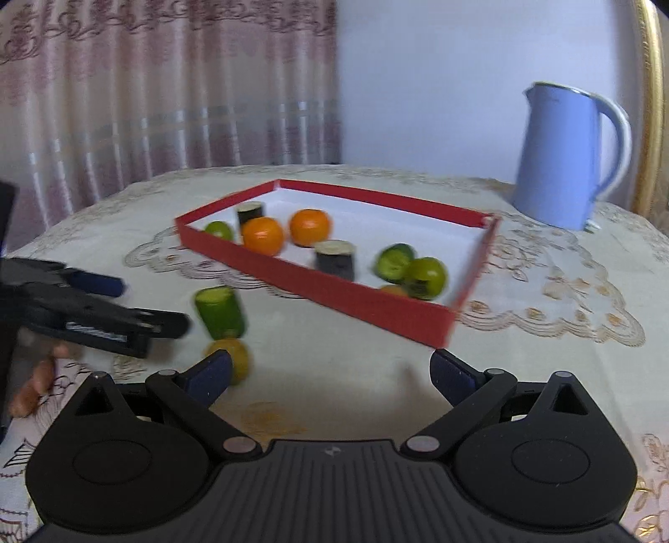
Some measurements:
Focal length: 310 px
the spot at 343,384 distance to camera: 17.7 cm
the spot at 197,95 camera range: 87.7 cm
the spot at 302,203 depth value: 44.0 cm
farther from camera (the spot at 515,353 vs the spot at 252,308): the spot at 252,308
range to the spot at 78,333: 12.4 cm
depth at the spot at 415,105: 103.3 cm
